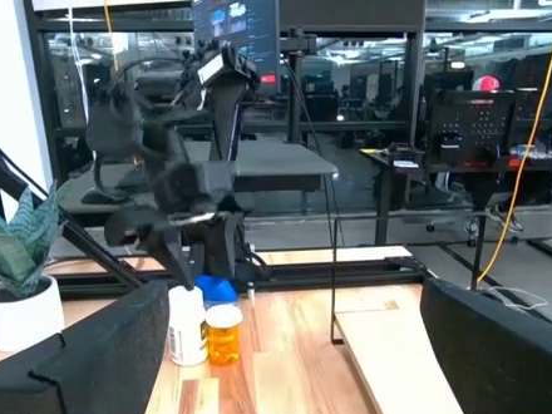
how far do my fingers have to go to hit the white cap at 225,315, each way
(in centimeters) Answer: left by 5.9 centimeters, down by 23.0 centimeters and forward by 34.5 centimeters
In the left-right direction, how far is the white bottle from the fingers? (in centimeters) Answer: left by 10.5 centimeters
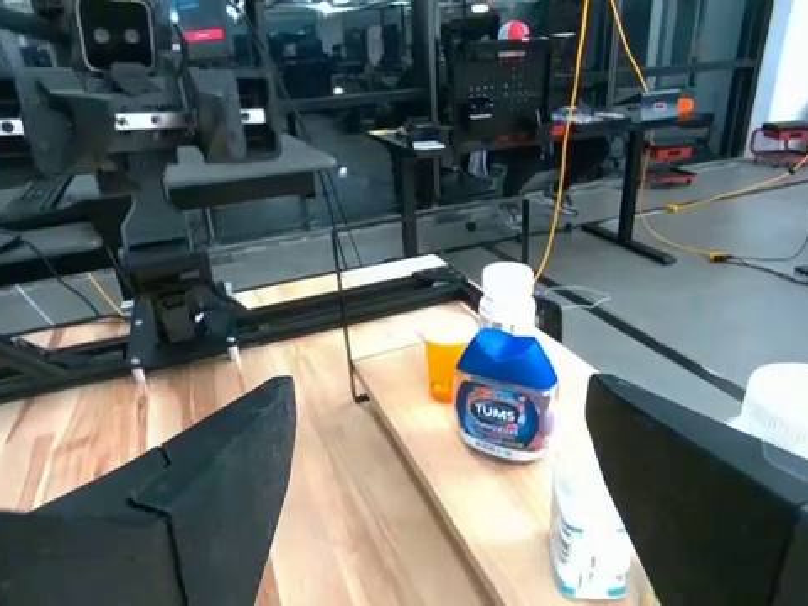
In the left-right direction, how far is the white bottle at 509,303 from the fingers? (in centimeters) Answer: right by 8.4 centimeters
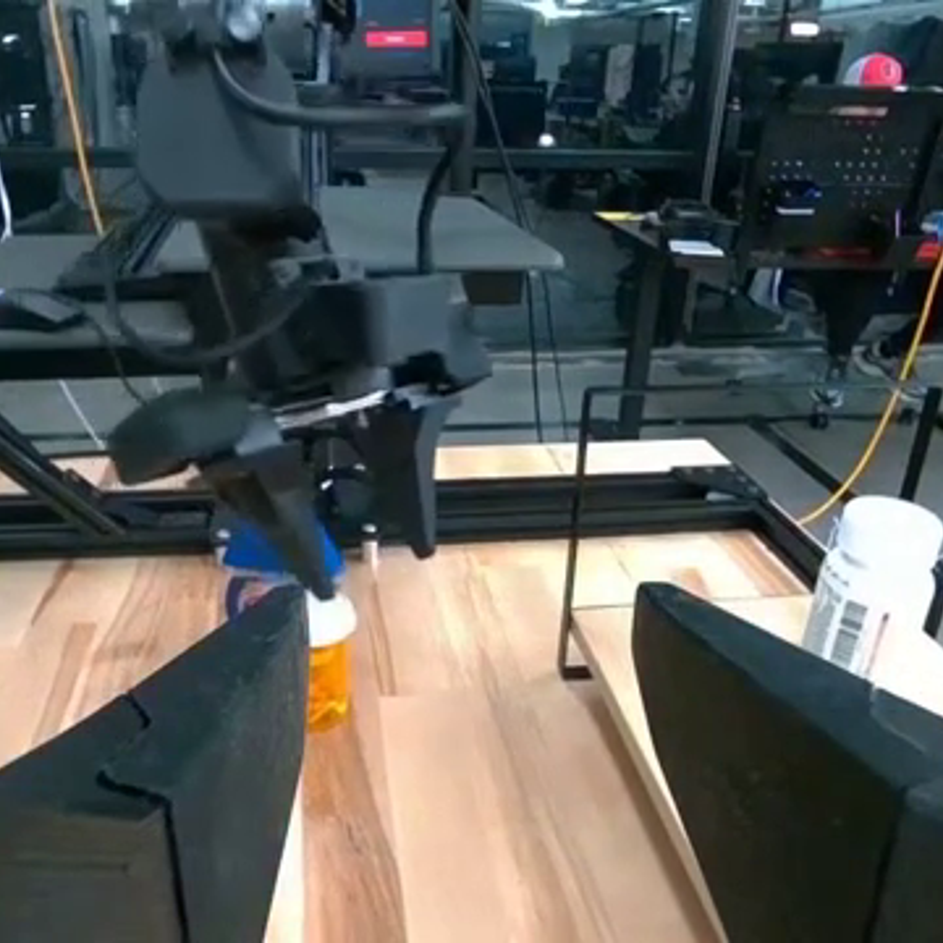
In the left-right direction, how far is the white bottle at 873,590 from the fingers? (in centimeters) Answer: right by 21.2 centimeters
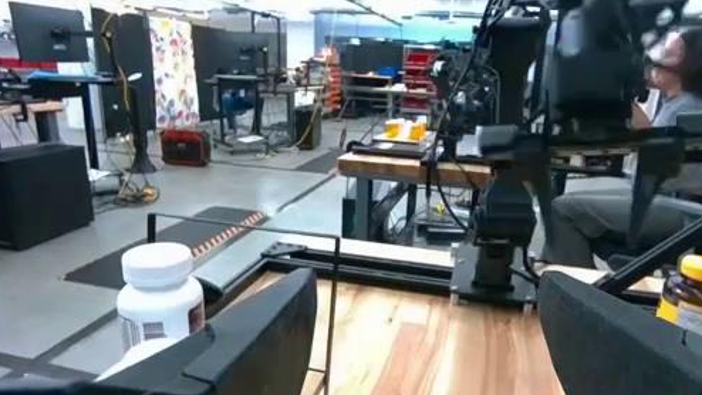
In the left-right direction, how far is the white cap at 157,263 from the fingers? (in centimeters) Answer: left by 19.8 centimeters
